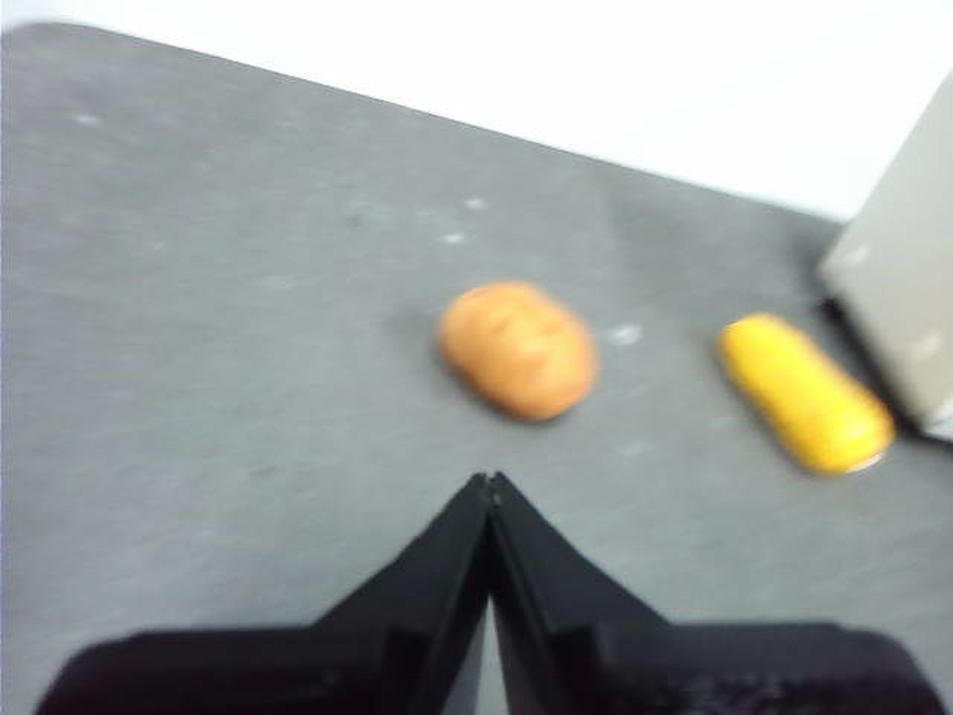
what depth is the potato at
Measure in millimeters. Don't use digits.
three hundred thirty-nine millimetres
quick check: the potato left or right of the tool tip
right
